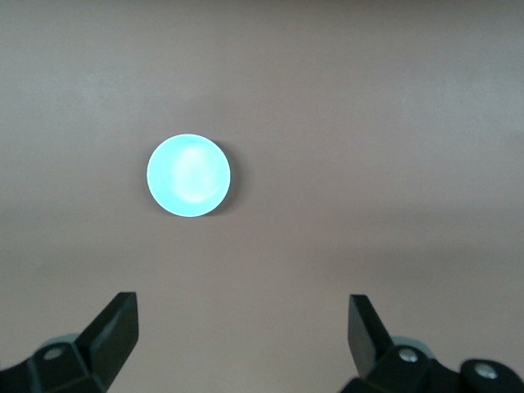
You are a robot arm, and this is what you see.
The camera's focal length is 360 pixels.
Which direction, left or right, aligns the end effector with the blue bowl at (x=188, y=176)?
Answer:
Hmm, left.
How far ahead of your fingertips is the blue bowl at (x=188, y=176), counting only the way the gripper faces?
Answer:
Around 39 cm forward.
